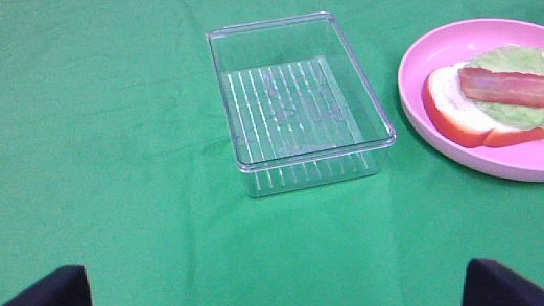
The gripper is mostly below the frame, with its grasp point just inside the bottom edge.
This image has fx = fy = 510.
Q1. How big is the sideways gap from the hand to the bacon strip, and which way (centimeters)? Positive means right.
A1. 23.5

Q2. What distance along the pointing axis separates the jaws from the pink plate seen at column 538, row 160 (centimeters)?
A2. 32.3

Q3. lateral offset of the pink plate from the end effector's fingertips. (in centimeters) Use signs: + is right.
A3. 23.6

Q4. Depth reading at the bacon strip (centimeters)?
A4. 48.3

